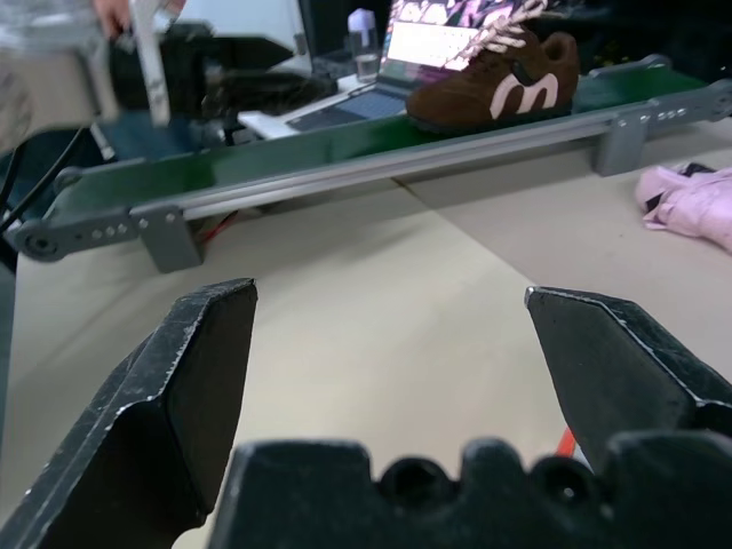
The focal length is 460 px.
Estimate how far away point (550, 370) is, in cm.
9.5
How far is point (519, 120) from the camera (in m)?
0.43
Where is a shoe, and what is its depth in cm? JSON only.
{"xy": [517, 79], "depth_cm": 40.4}
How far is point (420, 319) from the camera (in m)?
0.34
